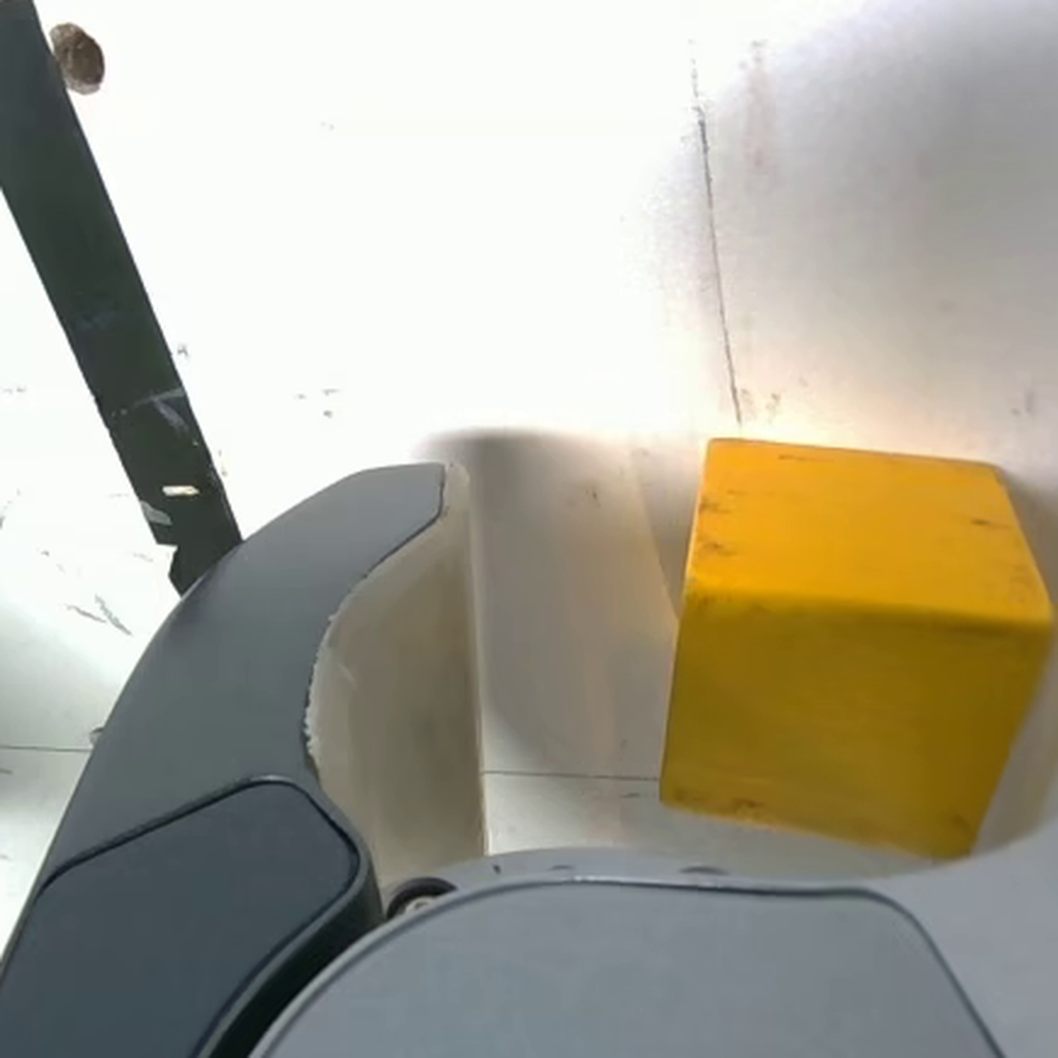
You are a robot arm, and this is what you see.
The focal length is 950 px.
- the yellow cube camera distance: 109mm
